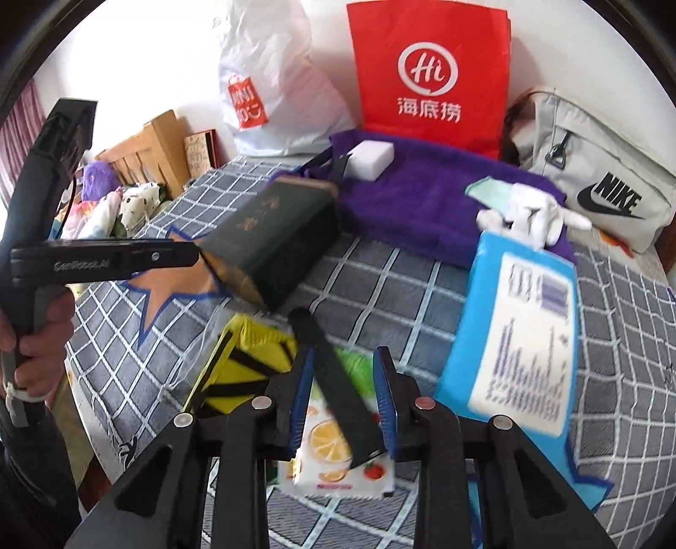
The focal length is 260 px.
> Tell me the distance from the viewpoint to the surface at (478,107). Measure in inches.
About 10.3 inches.
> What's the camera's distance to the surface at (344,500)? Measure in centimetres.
About 12.6 centimetres.
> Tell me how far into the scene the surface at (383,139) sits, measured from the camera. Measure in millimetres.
About 366 millimetres.
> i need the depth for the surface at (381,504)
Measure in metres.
About 0.121 metres.
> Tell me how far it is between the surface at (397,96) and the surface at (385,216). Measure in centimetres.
About 23.8 centimetres.
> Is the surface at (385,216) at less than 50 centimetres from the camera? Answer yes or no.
Yes.
